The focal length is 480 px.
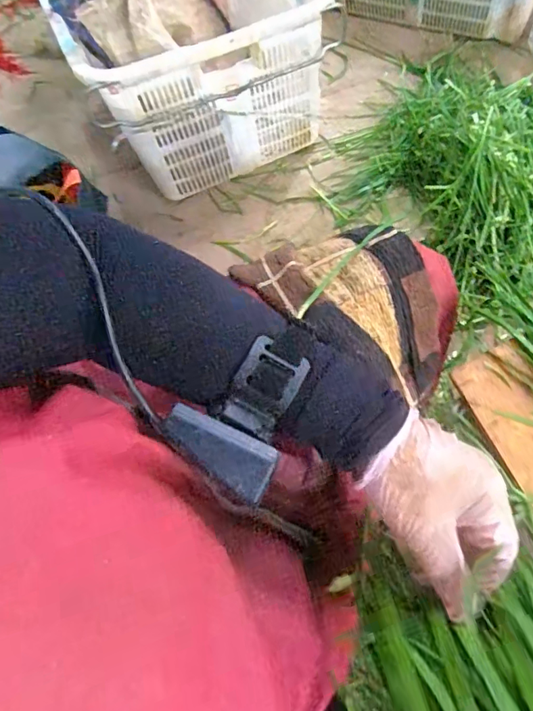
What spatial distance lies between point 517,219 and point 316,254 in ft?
1.84

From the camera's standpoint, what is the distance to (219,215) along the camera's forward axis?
1045 mm

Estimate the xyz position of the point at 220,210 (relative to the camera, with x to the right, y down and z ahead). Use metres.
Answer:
(-0.096, -0.325, 1.049)

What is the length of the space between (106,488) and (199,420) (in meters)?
0.07

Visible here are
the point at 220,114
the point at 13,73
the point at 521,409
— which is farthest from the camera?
the point at 13,73

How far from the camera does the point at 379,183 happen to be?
995 mm

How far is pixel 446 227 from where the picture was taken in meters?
0.88

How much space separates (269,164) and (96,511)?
97.6 cm

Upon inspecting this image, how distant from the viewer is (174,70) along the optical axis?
73.5 cm

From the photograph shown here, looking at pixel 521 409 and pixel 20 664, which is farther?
pixel 521 409

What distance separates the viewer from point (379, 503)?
278 mm

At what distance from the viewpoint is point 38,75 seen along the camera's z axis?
1242mm

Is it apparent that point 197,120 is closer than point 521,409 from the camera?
No

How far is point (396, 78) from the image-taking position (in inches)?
41.46

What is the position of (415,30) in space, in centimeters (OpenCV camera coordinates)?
(39.3, -86.5, 113.1)

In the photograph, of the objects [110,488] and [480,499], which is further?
[480,499]

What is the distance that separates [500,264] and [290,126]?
521 mm

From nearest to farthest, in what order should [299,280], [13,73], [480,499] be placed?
[480,499]
[299,280]
[13,73]

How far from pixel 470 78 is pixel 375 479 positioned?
1.13 meters

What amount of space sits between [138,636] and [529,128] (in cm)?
99.7

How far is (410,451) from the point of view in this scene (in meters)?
0.27

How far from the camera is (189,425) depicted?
0.29 metres

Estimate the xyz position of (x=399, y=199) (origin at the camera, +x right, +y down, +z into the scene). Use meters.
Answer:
(0.289, -0.341, 0.981)
